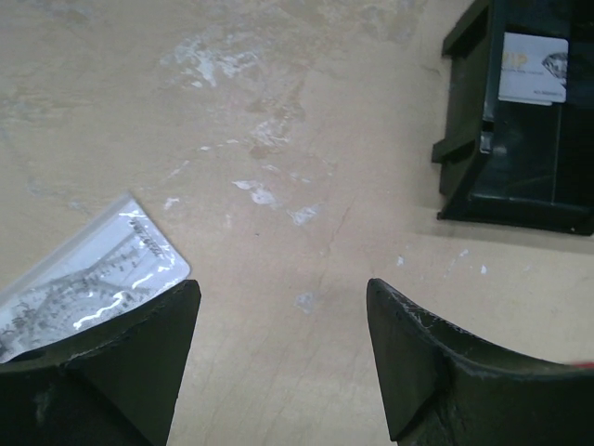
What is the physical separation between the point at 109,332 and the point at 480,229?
0.29m

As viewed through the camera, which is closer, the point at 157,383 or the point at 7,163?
the point at 157,383

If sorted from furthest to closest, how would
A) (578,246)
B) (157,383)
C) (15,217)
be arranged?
(578,246) → (15,217) → (157,383)

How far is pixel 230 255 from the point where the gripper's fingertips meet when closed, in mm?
150

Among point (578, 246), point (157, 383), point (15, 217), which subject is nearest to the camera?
point (157, 383)

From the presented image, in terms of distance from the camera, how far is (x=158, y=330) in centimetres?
10.2

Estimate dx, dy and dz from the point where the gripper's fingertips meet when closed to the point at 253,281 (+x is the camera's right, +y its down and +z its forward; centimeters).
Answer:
(-3.0, 1.9, 14.2)

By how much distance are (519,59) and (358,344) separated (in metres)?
0.27

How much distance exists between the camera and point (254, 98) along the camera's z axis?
0.30 meters

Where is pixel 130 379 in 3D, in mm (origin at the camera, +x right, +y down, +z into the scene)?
(-41, 37, 86)

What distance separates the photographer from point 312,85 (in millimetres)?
298

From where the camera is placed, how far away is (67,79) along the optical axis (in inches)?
11.38

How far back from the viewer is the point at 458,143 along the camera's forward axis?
25.1cm

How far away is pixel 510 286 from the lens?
300 mm

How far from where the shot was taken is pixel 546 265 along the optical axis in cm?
30.2

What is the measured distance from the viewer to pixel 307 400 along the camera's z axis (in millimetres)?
290

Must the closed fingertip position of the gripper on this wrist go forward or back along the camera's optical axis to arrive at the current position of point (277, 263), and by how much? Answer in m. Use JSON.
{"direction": "forward", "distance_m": 0.144}

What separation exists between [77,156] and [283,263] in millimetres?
186

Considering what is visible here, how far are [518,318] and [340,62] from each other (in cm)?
26.1

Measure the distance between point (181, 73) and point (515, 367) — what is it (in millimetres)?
307

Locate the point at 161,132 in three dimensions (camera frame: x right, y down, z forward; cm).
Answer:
(-11.3, -7.6, 29.1)

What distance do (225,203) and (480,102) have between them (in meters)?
0.20

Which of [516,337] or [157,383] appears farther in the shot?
[516,337]

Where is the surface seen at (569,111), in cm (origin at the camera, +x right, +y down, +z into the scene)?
(22.7, -9.7, 30.2)

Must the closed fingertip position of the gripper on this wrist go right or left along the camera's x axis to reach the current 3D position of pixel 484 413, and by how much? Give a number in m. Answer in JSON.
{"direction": "right", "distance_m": 0.038}

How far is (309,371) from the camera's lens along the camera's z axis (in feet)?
0.95

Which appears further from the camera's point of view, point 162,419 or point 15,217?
point 15,217
